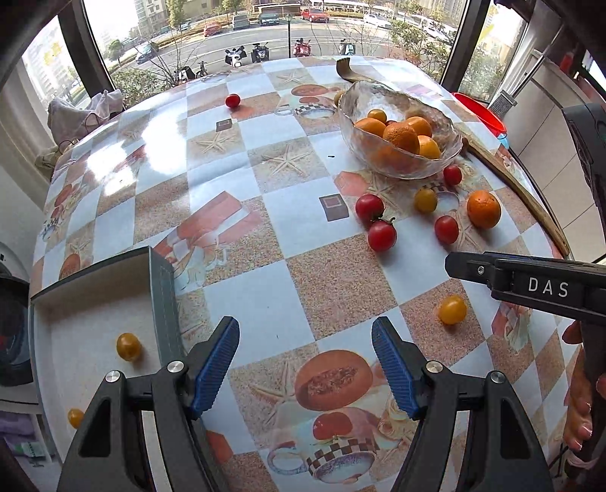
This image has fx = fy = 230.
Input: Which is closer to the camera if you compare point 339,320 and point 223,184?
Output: point 339,320
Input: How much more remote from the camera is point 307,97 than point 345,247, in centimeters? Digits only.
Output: 8.4
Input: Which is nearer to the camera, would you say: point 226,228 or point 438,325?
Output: point 438,325
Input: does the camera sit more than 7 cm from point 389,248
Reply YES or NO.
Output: YES
